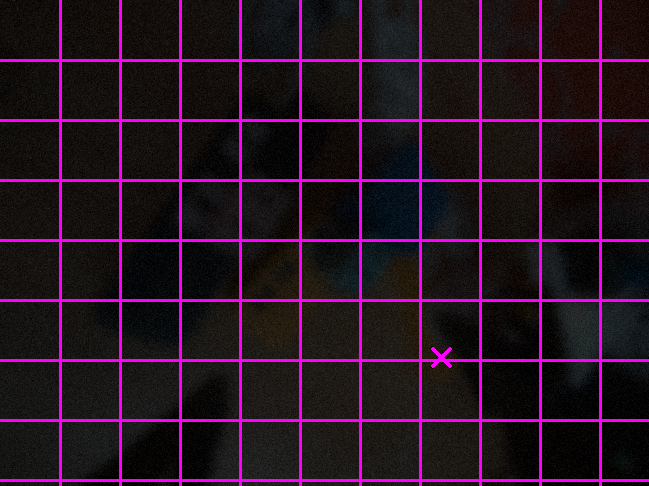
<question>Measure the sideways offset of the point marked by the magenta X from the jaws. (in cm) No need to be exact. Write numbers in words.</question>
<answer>Right nine centimetres</answer>
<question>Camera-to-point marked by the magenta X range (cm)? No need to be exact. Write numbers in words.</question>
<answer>Twenty-nine centimetres</answer>
